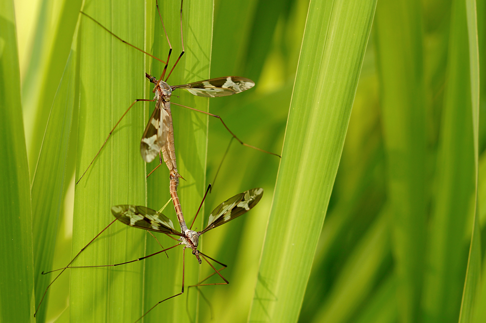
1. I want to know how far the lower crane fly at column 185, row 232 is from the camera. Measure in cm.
7.1 cm.
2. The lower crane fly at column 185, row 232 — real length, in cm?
5.0 cm.
